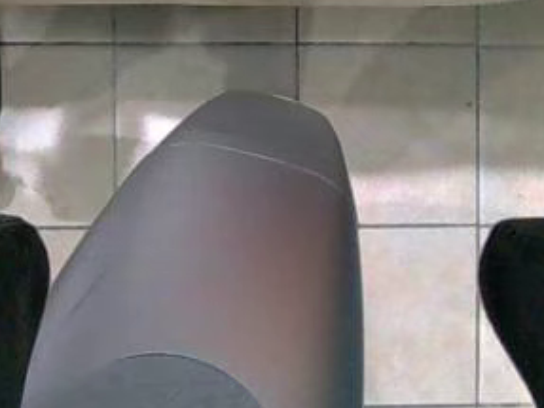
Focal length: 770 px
> I'd like the distance from the camera to the spot at pixel (199, 145). Give it in centimeters.
24.9 cm
> I'd like the distance from the camera to the spot at pixel (455, 314). Give it in centimeters.
77.2 cm
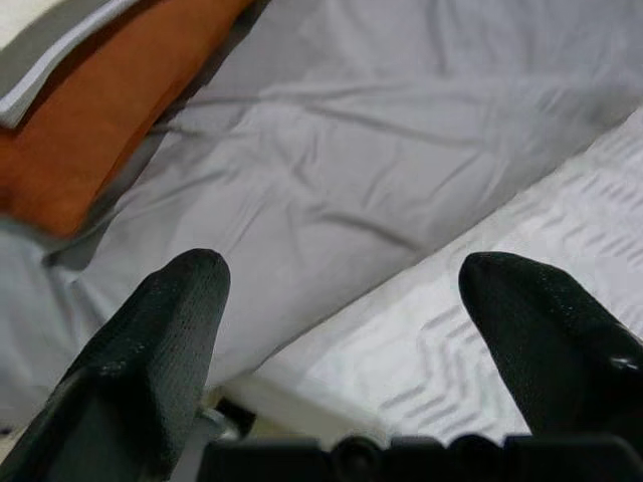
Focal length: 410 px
> I'd like the distance from the camera to the spot at pixel (44, 115). Give it in centimeters.
22.1 cm
> I'd like the distance from the camera to the spot at pixel (581, 323). Give it in centimeters.
6.6 cm
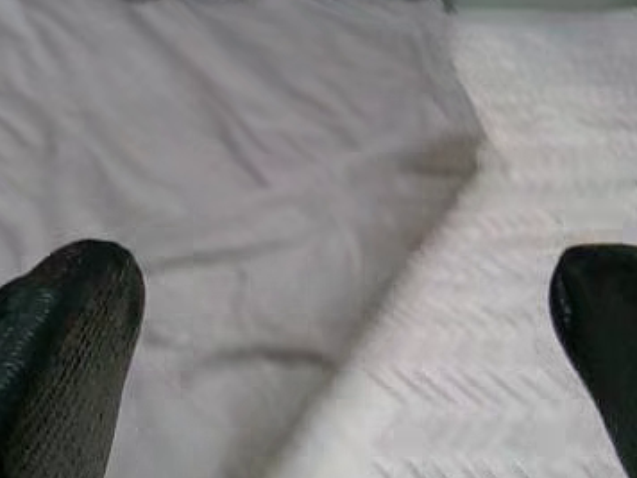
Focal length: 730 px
> I'd like the distance from the camera to the spot at pixel (93, 246). Give it in centimeters.
9.8 cm
> I'd like the distance from the camera to the spot at pixel (297, 369). Give it in centimeters.
43.4 cm
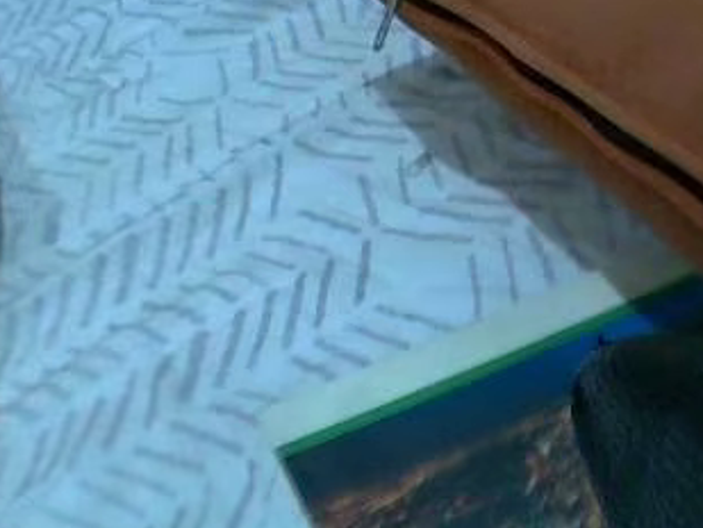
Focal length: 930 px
> I'd like the distance from the camera to the spot at pixel (176, 103). Give it in centimeters.
47.8 cm
> I'd like the distance from the camera to the spot at pixel (224, 51). Give it in centimeters.
50.2 cm
